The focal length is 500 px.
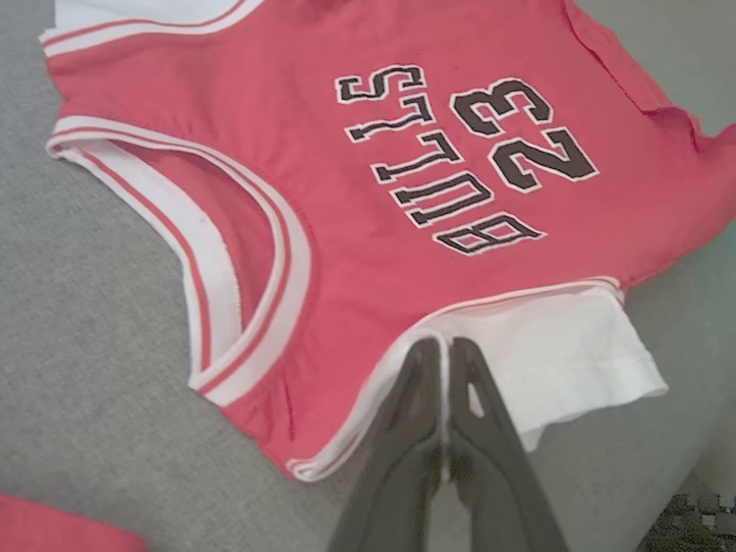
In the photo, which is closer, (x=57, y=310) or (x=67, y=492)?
(x=67, y=492)

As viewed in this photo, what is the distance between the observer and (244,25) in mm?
331

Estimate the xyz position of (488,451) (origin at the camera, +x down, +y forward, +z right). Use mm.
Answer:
(27, 74, 19)

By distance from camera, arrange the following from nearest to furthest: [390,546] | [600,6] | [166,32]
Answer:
[390,546]
[166,32]
[600,6]

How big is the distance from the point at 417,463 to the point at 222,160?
228mm

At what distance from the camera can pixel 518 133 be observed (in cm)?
32.7

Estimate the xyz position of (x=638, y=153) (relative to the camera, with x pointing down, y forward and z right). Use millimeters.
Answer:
(-92, 348, 200)

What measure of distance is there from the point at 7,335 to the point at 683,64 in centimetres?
55.7

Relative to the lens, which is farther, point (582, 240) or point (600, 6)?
point (600, 6)

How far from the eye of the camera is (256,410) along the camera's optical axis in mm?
208

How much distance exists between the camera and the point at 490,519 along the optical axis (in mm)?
65

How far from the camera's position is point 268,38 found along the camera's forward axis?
0.33 m

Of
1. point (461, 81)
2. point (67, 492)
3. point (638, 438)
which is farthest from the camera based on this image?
point (461, 81)

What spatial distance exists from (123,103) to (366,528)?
0.28m

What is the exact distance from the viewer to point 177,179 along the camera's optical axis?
26.0 cm

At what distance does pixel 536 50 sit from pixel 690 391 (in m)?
0.28

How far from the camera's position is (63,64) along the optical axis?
0.28 meters

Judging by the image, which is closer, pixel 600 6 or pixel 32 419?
pixel 32 419

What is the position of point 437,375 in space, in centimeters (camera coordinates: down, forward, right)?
(1.8, 9.0, 1.3)

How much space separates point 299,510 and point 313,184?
159mm

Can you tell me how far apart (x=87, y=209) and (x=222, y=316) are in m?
0.08

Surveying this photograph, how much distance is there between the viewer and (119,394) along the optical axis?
0.21m

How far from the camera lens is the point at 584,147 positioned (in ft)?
1.11
